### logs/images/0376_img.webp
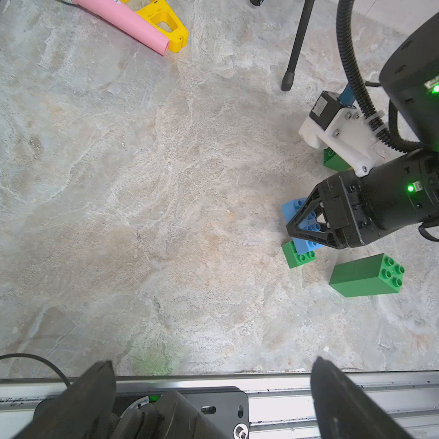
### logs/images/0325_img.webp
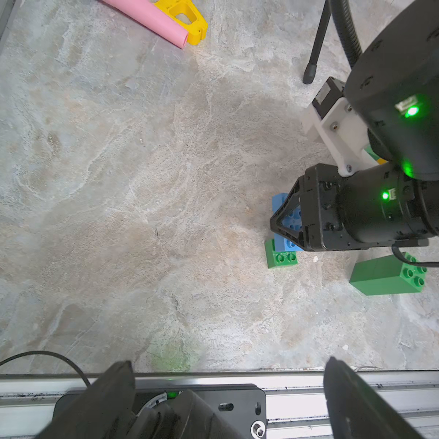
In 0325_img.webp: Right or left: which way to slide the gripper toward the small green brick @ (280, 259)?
right
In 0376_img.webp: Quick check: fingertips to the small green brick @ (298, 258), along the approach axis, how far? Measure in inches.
7.9 inches
